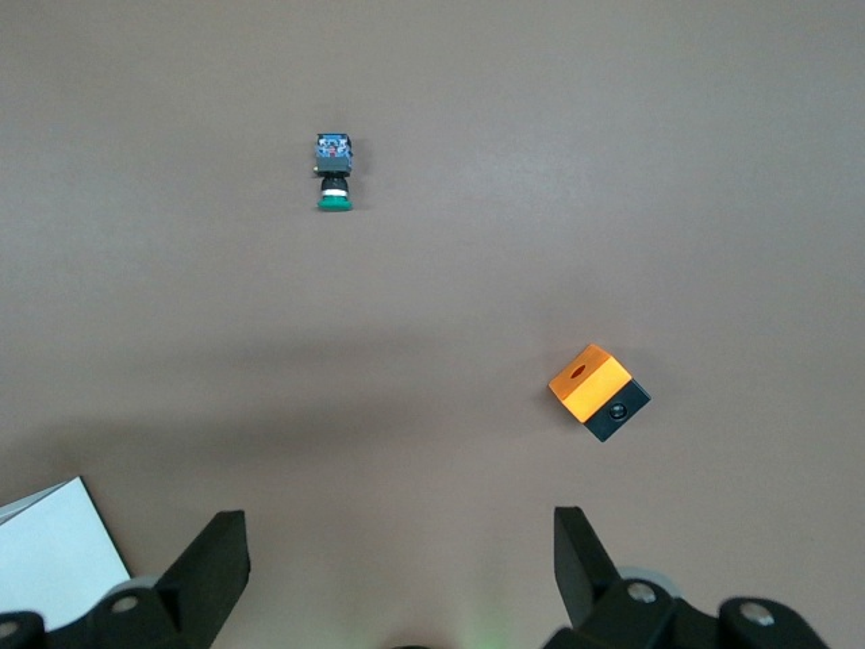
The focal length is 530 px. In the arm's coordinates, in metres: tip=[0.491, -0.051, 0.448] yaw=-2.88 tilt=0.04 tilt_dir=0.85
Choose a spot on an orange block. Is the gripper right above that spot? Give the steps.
Orange block: at (599, 392)
Going straight down, the gripper lands at: (436, 323)
Error right in the image ≈ 0.172 m
Error up in the image ≈ -0.065 m
Image right, in the arm's axes = (cos(yaw), sin(yaw)) = (cos(-2.88), sin(-2.88)) = (-0.966, -0.259)
Image up, in the arm's axes = (-sin(yaw), cos(yaw)) = (0.259, -0.966)
Move = error right × image right + error up × image up = 0.172 × (-0.966, -0.259) + (-0.065) × (0.259, -0.966) = (-0.183, 0.018) m
Goal = tip + move = (0.491, -0.051) + (-0.183, 0.018) = (0.308, -0.033) m
Length of the move = √((-0.183)² + 0.018²) = 0.184 m
Lined up (within 0.02 m)? 0.184 ≥ 0.02, so no
